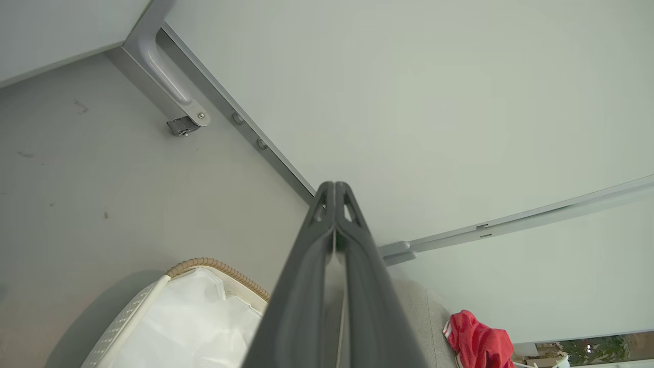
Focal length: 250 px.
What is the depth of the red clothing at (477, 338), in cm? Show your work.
Physical size ≈ 12.7 cm
Opposite edges: (446, 338), (509, 338)
Size in pixels = 509 − 446 = 63 px
Depth = focal length × physical size / size in pixels = 250 × 12.7 / 63 = 50.4 cm
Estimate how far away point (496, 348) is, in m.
0.469
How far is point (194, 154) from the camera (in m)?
0.587
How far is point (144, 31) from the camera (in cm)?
43.2
